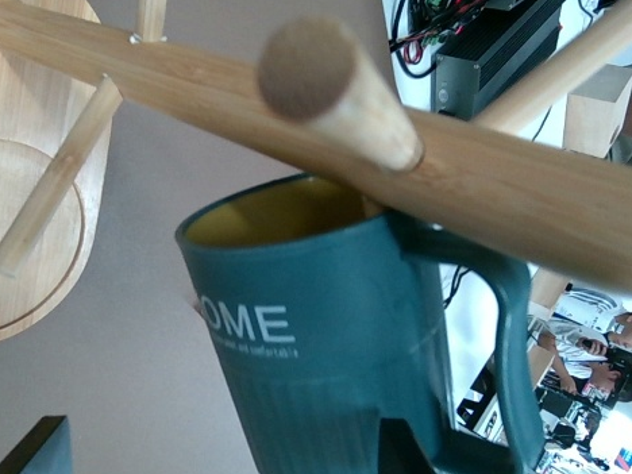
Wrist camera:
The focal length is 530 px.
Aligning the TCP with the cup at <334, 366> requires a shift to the right.
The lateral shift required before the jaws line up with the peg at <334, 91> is 1.9 cm right.
